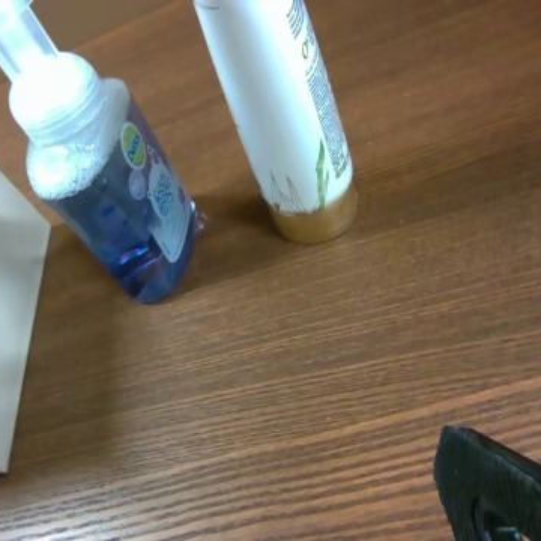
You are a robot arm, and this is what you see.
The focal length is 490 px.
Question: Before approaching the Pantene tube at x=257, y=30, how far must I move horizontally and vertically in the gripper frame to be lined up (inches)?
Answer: Go 0.6 inches right and 3.0 inches up.

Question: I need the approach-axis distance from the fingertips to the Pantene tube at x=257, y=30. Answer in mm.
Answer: The Pantene tube at x=257, y=30: 131 millimetres.

